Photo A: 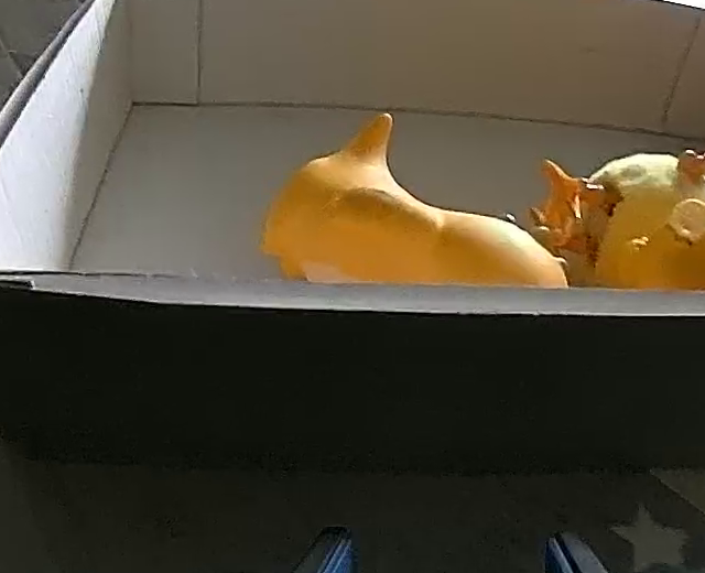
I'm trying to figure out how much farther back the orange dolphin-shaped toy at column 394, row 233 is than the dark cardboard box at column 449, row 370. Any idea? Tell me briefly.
by 3.3 centimeters

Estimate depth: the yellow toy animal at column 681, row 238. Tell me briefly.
About 19.2 centimeters.

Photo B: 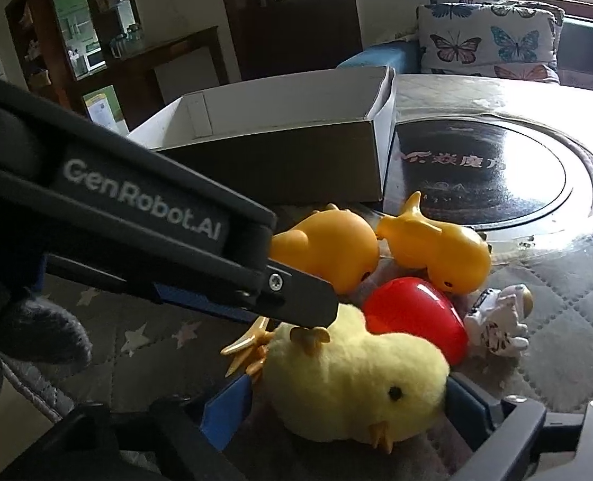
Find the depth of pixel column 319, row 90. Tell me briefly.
Around 44.1 centimeters.

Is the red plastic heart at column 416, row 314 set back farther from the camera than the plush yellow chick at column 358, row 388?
Yep

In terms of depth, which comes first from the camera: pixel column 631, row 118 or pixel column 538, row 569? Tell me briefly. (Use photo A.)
That's pixel column 538, row 569.

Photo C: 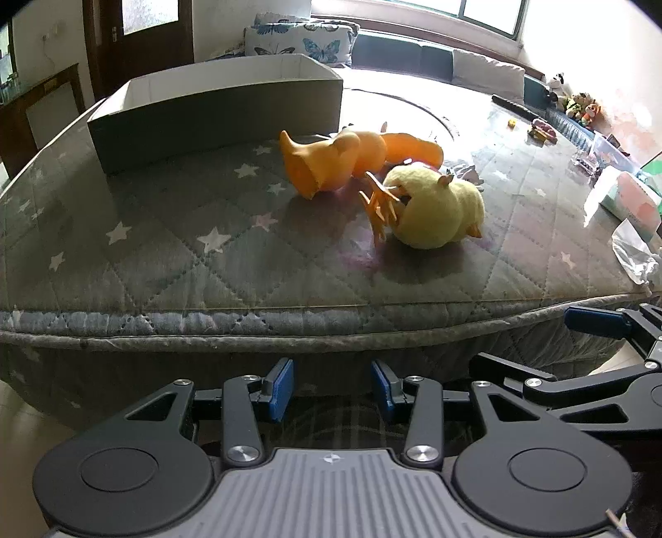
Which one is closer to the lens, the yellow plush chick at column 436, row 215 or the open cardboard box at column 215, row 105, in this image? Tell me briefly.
The yellow plush chick is nearer.

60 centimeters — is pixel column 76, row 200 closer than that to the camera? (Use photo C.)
Yep

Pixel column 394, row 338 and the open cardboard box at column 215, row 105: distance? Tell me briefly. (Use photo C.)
It's about 26.6 centimeters.

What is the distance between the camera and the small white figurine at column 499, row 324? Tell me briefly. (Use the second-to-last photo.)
Maybe 16.2 centimeters.

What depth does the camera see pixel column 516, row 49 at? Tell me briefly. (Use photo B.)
The depth is 128.4 centimeters.

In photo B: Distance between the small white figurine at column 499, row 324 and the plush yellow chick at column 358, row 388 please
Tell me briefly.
Somewhere around 8.7 centimeters.

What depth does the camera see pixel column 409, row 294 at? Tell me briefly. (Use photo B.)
About 18.4 centimeters.

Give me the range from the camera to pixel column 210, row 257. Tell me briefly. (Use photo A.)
About 27.6 centimeters from the camera.

